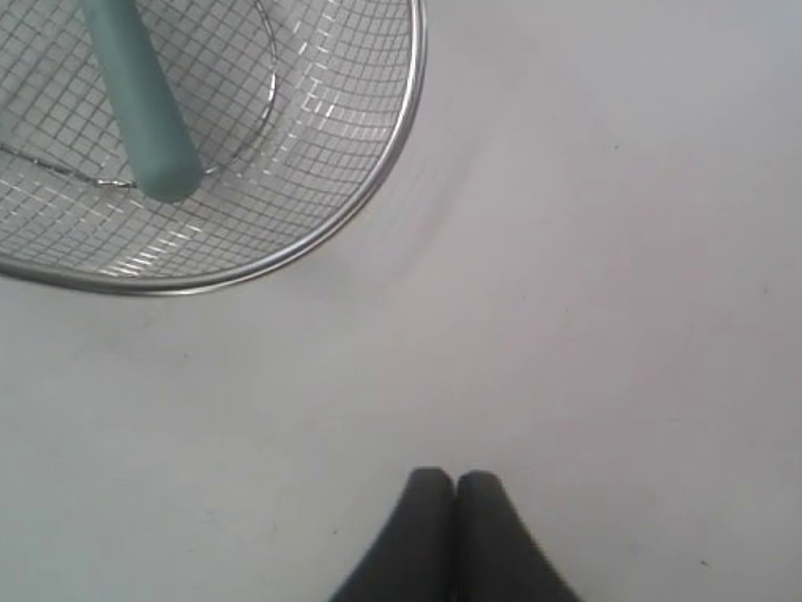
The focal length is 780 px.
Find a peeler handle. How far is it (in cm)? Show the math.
Position in the image: (164, 163)
Endpoints: (109, 97), (163, 75)
Span in pixels = √((163 - 109)² + (97 - 75)²) = 58 px
True span ≈ 2.2 cm
Distance = focal length · true span / span in pixels = 780 · 2.2 / 58 = 29.6 cm
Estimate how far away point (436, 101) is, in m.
0.355
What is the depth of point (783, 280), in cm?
41.9
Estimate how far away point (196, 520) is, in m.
0.323
